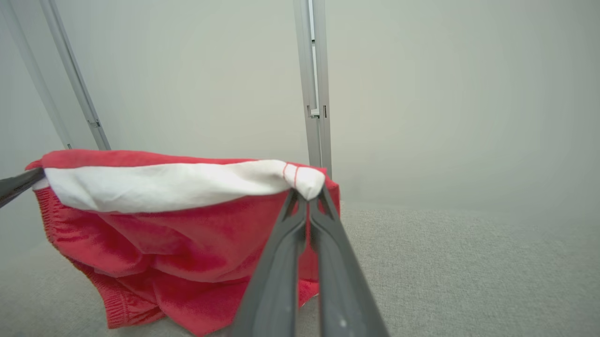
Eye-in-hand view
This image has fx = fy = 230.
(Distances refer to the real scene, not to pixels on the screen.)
If I drew a straight line from the spot at column 500, row 164 to the spot at column 348, row 180, how long would it be?
=> approx 392 millimeters
In three-dimensional space, how far apart are the spot at column 532, row 135 and the spot at column 342, row 86?
=> I'd say 471 millimeters.
Measure the spot at column 129, row 223 to the spot at column 110, row 68, straight line.
=> It's about 1022 millimeters.
How far does the spot at column 500, row 164 lie from the point of view of this shot?
=> The spot at column 500, row 164 sits about 574 millimeters away.
From this vantage point, how far off is the spot at column 110, row 68?
=> It's 878 millimeters away.
From this vantage point, how far off is the spot at column 342, row 86?
=> Maybe 632 millimeters.
Answer this for the image: the spot at column 84, row 253 closer to the camera than the spot at column 532, row 135?
=> Yep.
Say whether the spot at column 129, row 223 is located less than 84 millimeters from the camera that shot this.
=> Nope.
